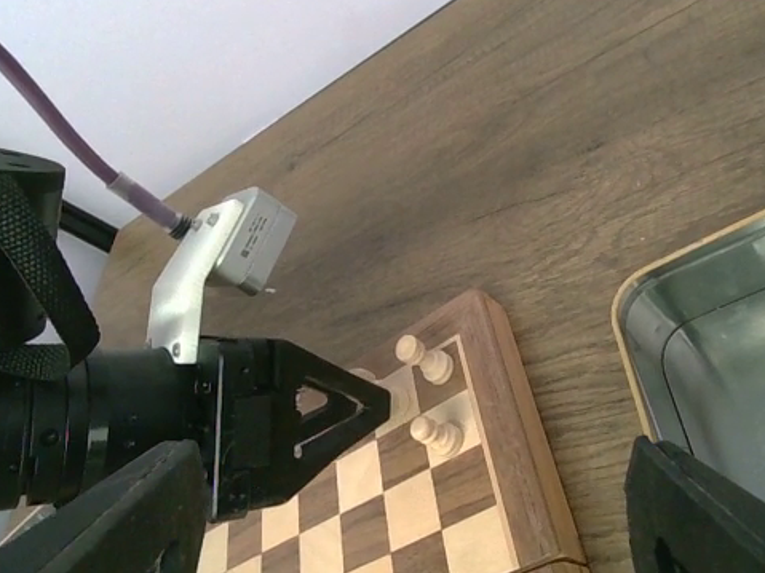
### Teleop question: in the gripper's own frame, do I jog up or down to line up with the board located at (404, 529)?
down

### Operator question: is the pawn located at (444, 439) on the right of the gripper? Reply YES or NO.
YES.

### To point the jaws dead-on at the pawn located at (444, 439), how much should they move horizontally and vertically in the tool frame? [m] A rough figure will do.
right: 0.02 and down: 0.13

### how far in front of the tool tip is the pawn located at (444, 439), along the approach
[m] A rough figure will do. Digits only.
0.16

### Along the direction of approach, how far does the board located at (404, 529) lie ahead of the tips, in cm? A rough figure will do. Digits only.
14

